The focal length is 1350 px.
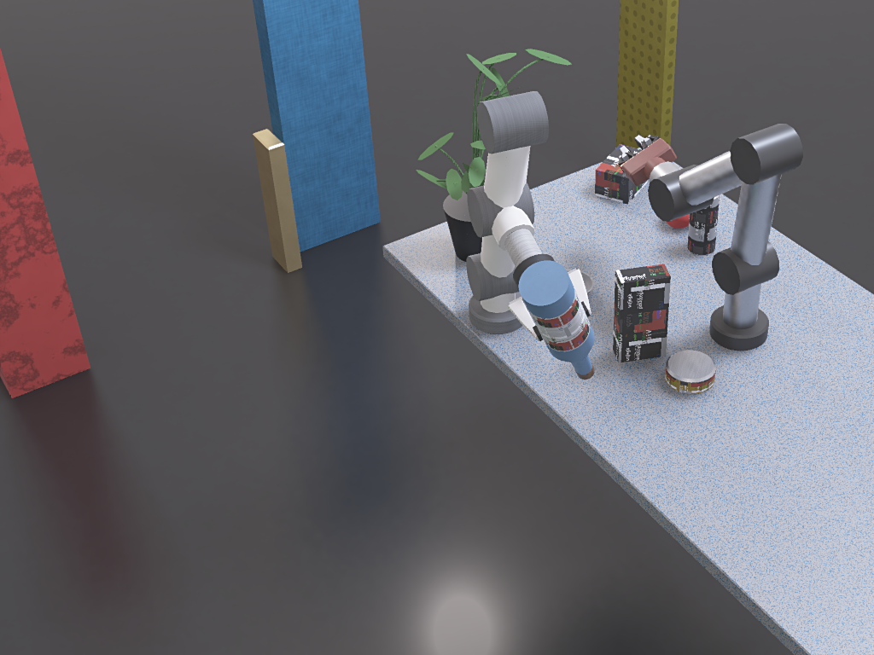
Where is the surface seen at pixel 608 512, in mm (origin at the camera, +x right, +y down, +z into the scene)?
(396, 428, 3101)

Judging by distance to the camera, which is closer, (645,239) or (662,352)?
(662,352)

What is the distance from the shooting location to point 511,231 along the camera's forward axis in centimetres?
218.6

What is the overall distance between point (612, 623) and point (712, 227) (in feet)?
2.89

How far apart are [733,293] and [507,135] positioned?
515 mm

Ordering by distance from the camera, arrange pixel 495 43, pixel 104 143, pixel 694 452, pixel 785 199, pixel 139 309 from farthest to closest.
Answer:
pixel 495 43 → pixel 104 143 → pixel 785 199 → pixel 139 309 → pixel 694 452

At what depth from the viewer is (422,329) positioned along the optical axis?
367.8 cm

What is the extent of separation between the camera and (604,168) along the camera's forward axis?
2.75 meters

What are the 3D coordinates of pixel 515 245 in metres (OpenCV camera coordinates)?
(0.127, -0.133, 2.171)

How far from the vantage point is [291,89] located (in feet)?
12.10

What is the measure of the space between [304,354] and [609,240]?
121.4cm

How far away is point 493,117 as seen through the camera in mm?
2069

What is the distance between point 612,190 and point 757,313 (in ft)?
1.68

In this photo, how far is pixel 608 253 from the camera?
8.619ft

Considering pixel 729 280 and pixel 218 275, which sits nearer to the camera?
pixel 729 280

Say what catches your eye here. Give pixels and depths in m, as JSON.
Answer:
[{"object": "can", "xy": [703, 229], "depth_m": 2.561}, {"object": "box", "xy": [641, 313], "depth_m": 2.304}]

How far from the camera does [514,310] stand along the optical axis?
213.1 cm

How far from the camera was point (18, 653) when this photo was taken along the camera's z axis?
2878 millimetres
